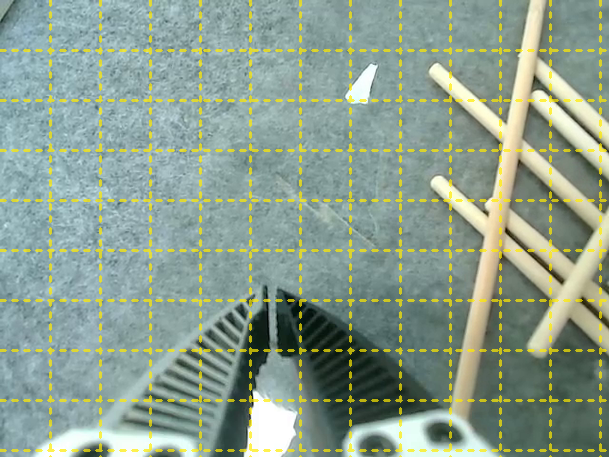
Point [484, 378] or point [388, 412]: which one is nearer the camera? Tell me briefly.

The closer one is point [388, 412].

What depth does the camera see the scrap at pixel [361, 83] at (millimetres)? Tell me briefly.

Estimated at 150 mm.

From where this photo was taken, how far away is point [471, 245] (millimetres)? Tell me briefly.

141 mm or so.

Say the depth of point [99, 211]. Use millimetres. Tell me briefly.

Looks like 157 mm.

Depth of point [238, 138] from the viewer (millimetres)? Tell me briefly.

The depth is 154 mm.

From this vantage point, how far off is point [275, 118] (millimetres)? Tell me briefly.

153 mm.

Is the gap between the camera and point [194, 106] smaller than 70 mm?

no

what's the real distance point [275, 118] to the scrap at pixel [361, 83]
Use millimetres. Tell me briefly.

I'd say 32 mm.

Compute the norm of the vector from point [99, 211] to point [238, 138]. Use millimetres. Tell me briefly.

57 mm or so.

